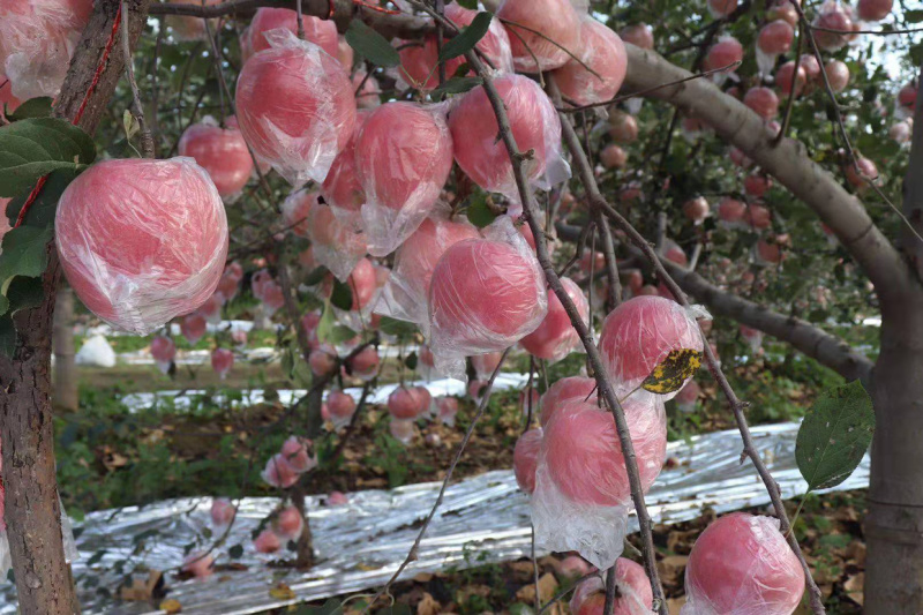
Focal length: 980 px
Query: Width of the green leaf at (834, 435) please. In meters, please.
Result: 0.040 m
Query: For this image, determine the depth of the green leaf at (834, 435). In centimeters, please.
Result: 57.5 cm
